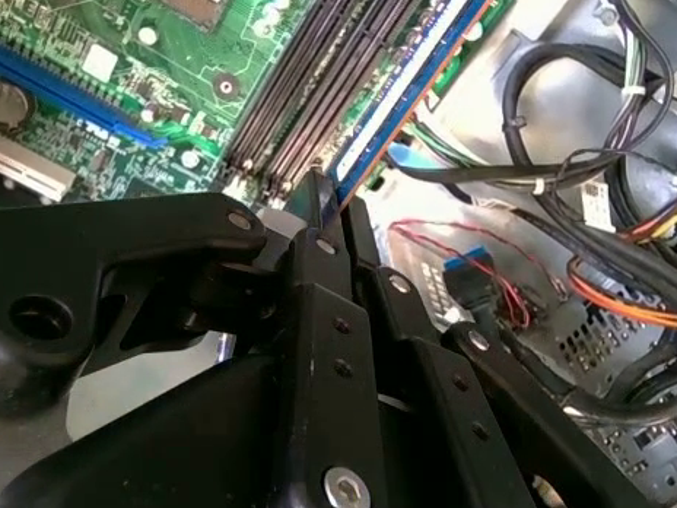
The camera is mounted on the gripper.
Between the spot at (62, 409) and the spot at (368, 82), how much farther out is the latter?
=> Estimated 17.8 cm.
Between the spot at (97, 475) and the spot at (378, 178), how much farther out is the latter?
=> Estimated 22.7 cm.
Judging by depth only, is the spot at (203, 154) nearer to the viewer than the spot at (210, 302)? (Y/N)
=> N
